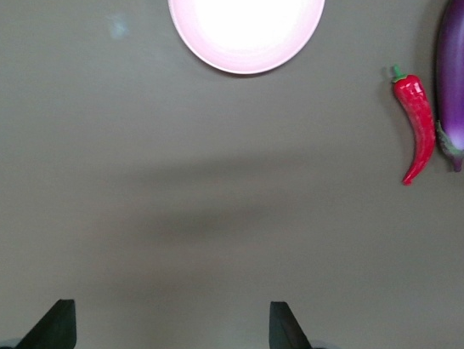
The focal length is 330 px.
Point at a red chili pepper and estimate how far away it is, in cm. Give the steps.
Location: (408, 88)
Edges: (410, 75), (420, 171)
Apparent span = sqrt((420 - 410)**2 + (171 - 75)**2) = 97 px
True span ~ 13.9 cm
Distance from the camera = focal length * true span / apparent span = 330 * 13.9 / 97 = 47.3 cm
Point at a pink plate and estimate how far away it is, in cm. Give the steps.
Location: (244, 24)
Edges: (175, 24), (316, 24)
Apparent span = 316 - 175 = 141 px
True span ~ 18.3 cm
Distance from the camera = focal length * true span / apparent span = 330 * 18.3 / 141 = 42.8 cm
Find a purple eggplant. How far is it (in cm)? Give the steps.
Location: (449, 62)
Edges: (449, 2), (449, 157)
Apparent span = 157 - 2 = 155 px
True span ~ 20.9 cm
Distance from the camera = focal length * true span / apparent span = 330 * 20.9 / 155 = 44.5 cm
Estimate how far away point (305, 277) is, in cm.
53.9
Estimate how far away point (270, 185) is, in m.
0.50
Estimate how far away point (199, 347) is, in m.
0.58
